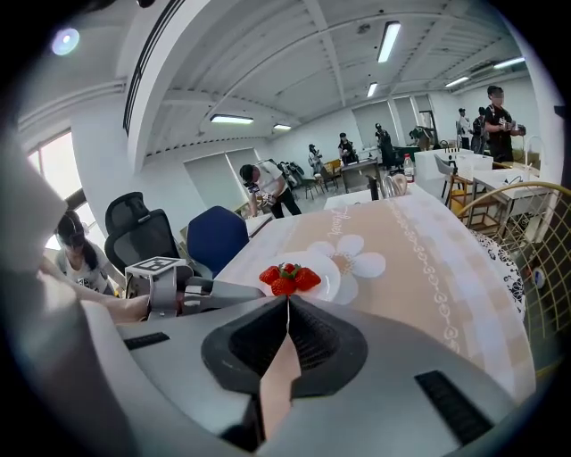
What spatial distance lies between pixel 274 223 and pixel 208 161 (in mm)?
4013

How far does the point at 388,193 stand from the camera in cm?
72.8

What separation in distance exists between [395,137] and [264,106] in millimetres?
4453

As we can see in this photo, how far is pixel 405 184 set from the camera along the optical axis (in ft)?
2.077

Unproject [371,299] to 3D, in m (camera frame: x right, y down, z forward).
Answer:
(0.120, 0.102, 0.162)

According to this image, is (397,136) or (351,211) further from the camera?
(397,136)

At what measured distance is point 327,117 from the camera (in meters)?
3.957

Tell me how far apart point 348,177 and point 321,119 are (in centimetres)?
311.1

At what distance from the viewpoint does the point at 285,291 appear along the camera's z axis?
0.554 ft

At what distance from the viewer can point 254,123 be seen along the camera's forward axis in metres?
3.364

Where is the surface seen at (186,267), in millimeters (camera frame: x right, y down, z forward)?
(-130, 50, 146)

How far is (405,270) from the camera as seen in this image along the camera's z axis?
170 mm

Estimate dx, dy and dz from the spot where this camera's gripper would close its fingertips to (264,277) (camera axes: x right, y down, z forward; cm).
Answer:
(-2.9, 2.2, 9.2)

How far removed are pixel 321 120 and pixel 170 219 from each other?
5.603 meters

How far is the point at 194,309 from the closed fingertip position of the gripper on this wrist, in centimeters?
10.8

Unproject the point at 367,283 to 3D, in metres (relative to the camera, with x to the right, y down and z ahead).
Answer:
(0.126, 0.088, 0.188)

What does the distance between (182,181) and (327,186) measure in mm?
4249

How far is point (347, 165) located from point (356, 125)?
9.404ft

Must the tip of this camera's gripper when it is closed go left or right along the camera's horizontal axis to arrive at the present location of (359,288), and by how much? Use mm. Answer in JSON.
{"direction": "right", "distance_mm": 118}

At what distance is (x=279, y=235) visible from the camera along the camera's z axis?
0.455 m

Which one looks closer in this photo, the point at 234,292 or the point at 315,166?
the point at 234,292

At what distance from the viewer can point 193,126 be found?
2112mm

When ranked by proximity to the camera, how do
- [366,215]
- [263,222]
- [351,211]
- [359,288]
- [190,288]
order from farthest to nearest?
[263,222] → [351,211] → [366,215] → [359,288] → [190,288]

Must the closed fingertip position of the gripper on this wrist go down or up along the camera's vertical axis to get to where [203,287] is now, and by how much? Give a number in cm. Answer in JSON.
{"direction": "down", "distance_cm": 2.4}

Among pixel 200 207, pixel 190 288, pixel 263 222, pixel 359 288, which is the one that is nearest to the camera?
pixel 190 288

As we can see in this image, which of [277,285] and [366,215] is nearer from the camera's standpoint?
[277,285]

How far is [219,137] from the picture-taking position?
324.7cm
